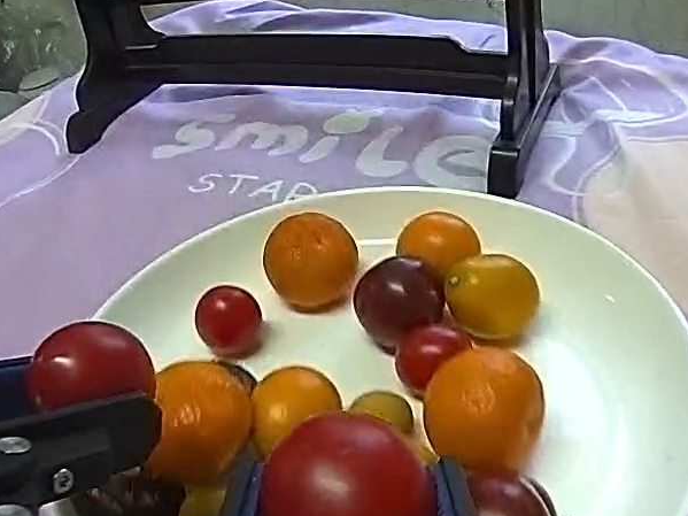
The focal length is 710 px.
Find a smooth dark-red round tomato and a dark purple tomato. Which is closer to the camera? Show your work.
Smooth dark-red round tomato: pixel (348, 499), depth ≈ 10.7 cm
Dark purple tomato: pixel (400, 297), depth ≈ 28.9 cm
Compare the depths: 10.7 < 28.9
Closer: smooth dark-red round tomato
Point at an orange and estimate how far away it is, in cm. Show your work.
Pixel: (482, 400)
Edge pixels: (424, 410), (543, 410)
Apparent span = 543 − 424 = 119 px
Actual span ≈ 4.1 cm
Distance = focal length × actual span ÷ apparent span = 710 × 4.1 ÷ 119 = 24.5 cm
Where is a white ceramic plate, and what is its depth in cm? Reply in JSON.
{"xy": [623, 452], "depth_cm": 24.5}
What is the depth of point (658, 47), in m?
0.95
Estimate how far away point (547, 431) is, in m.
0.26
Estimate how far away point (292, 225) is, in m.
0.33
